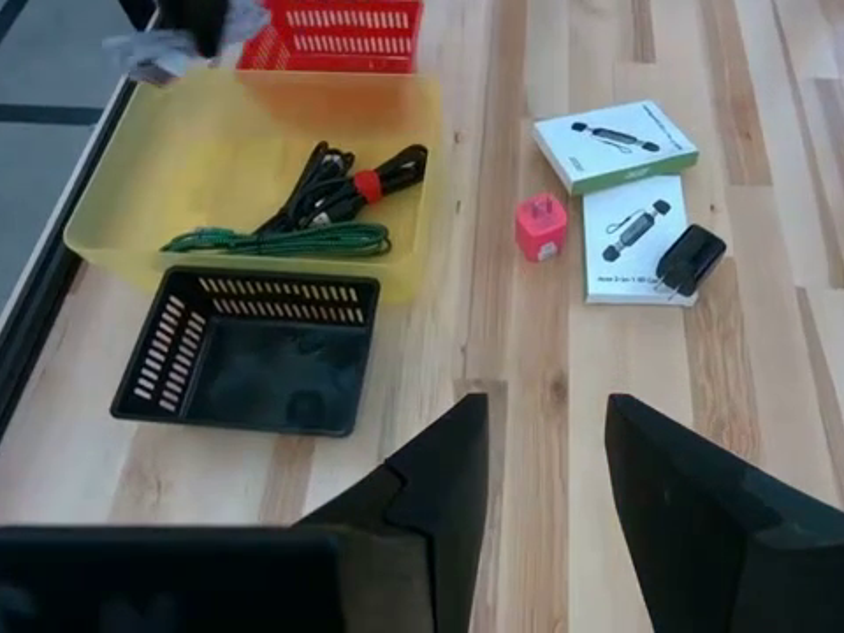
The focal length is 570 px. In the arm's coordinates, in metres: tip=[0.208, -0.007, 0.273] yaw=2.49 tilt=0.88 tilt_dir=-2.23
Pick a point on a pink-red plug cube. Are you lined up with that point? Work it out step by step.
Pink-red plug cube: at (540, 213)
Spot straight below the gripper: (514, 582)
Error right in the image ≈ 0.023 m
Error up in the image ≈ 0.252 m
Image right, in the arm's axes = (cos(yaw), sin(yaw)) = (cos(2.49), sin(2.49)) = (-0.795, 0.606)
Image up, in the arm's axes = (-sin(yaw), cos(yaw)) = (-0.606, -0.795)
Move = error right * image right + error up * image up = 0.023 * (-0.795, 0.606) + 0.252 * (-0.606, -0.795) = (-0.171, -0.186) m
Target = tip + move = (0.208, -0.007) + (-0.171, -0.186) = (0.037, -0.193) m
Distance to move = sqrt((-0.171)^2 + (-0.186)^2) = 0.253 m
Lined up (within 0.02 m)? 0.253 >= 0.02, so no
